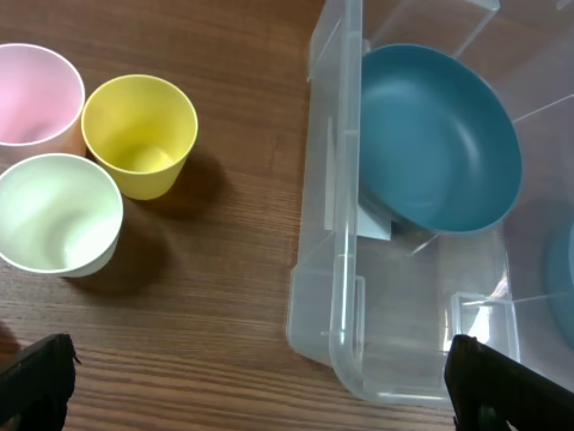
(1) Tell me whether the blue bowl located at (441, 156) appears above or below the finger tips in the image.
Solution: In the image, the blue bowl located at (441, 156) is above the finger tips.
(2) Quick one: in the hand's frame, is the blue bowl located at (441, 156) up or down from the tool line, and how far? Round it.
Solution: The TCP, moving up or down in the gripper's frame to center on the blue bowl located at (441, 156), needs to go 5 cm down.
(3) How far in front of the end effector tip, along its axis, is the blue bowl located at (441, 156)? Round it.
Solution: Around 33 cm to go.
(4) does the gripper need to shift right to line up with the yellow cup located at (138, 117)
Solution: no
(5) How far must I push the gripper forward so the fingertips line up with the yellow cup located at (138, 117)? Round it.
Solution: 24 cm ahead.
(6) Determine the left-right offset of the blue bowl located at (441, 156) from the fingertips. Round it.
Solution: For the blue bowl located at (441, 156): 19 cm right.
